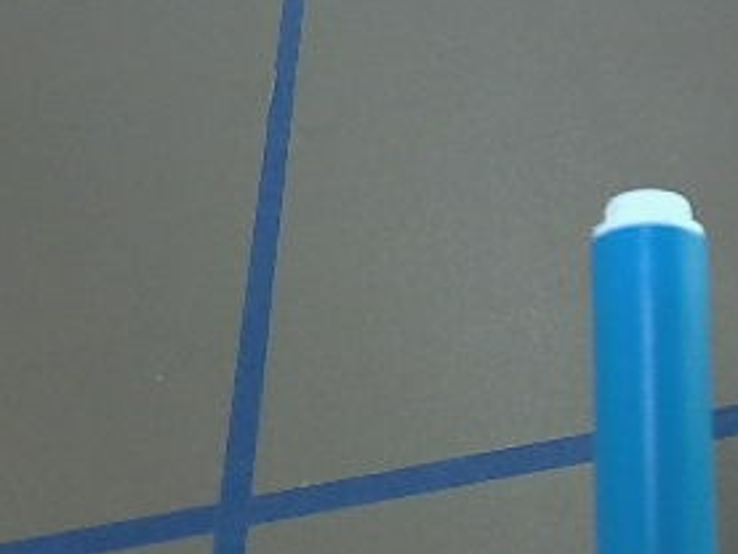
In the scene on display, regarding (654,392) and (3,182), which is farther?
(3,182)

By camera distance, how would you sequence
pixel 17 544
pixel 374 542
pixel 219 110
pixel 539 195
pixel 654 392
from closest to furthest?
1. pixel 654 392
2. pixel 374 542
3. pixel 17 544
4. pixel 539 195
5. pixel 219 110

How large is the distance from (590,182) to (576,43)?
8.1 cm

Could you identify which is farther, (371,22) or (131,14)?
(131,14)

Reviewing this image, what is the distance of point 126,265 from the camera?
18.61 inches

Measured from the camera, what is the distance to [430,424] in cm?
37.8

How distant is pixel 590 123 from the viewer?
1.474ft

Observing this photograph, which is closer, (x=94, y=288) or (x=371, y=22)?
(x=94, y=288)

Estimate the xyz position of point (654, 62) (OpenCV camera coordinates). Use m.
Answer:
(0.109, -0.083, 0.462)

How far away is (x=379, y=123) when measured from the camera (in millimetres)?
486

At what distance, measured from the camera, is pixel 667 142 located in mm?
431

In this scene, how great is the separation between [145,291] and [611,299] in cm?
31.3

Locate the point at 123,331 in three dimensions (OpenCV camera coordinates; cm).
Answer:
(-8.4, 1.9, 44.8)

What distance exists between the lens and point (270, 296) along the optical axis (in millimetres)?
438

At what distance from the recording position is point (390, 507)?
36.3cm

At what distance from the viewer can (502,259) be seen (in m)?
0.416

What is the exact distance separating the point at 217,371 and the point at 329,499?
7.2 cm

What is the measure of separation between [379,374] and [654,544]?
247 millimetres

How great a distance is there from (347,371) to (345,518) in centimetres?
5.5

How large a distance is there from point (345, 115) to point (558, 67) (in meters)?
0.087

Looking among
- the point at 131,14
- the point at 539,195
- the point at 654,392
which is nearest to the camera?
the point at 654,392

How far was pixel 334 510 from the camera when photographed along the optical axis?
14.51 inches

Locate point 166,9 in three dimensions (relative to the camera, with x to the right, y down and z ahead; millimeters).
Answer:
(-93, -125, 588)
